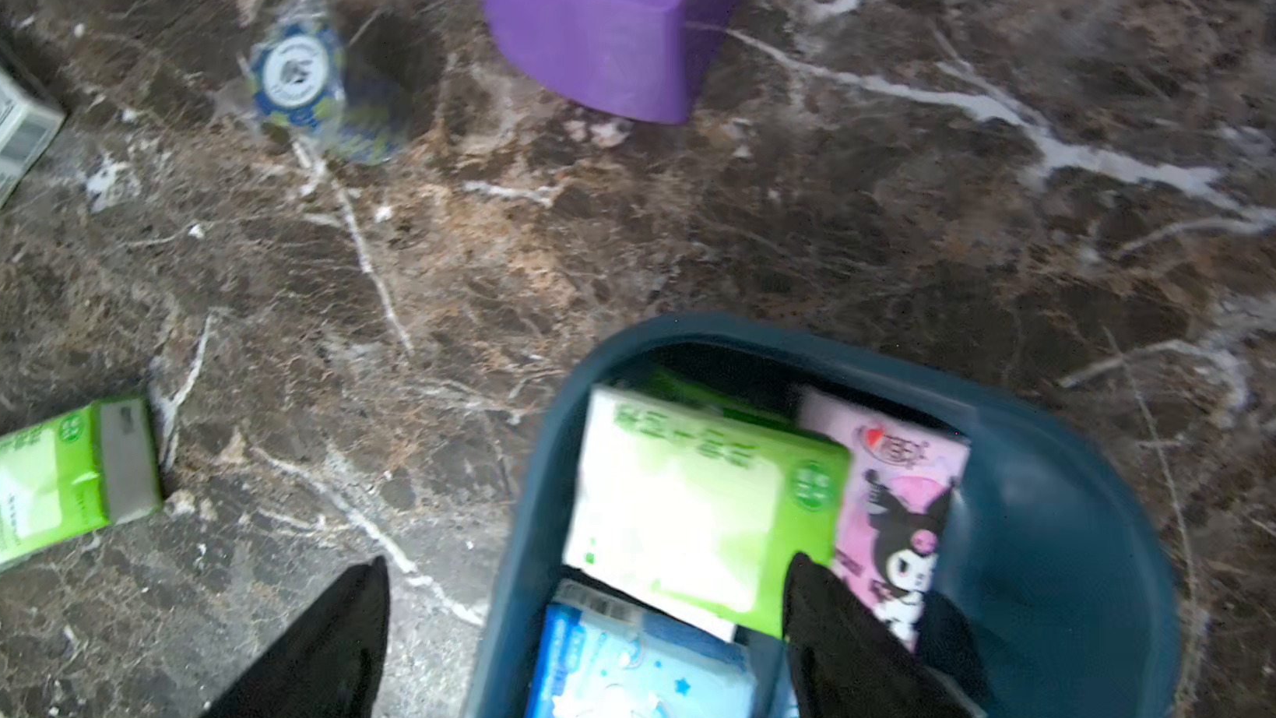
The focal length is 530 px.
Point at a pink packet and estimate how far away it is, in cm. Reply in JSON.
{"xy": [905, 459], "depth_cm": 16.6}
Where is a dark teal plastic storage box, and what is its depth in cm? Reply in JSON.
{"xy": [1056, 578], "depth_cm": 14.9}
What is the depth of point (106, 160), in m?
0.275
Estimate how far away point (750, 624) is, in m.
0.142
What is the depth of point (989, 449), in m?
0.170
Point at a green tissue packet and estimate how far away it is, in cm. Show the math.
Location: (708, 498)
Edges: (577, 488), (832, 553)
Size in the image = √((832 - 577)² + (553 - 488)²) = 263 px
Real size ≈ 7.0 cm
Depth = focal length × real size / size in the image = 530 × 7.0 / 263 = 14.1 cm
